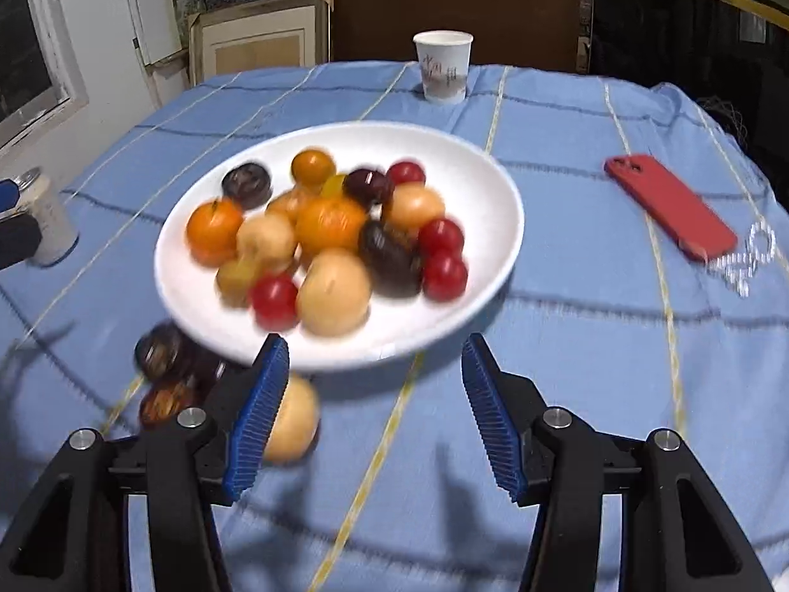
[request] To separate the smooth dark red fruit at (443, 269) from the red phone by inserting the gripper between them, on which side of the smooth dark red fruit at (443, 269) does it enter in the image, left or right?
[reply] right
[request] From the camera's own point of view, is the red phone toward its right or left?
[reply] right
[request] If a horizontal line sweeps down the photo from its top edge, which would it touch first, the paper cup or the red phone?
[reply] the paper cup
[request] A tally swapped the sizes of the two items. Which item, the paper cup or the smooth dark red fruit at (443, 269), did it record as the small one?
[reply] the paper cup
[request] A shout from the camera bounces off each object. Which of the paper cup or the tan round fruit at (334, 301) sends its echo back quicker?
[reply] the tan round fruit
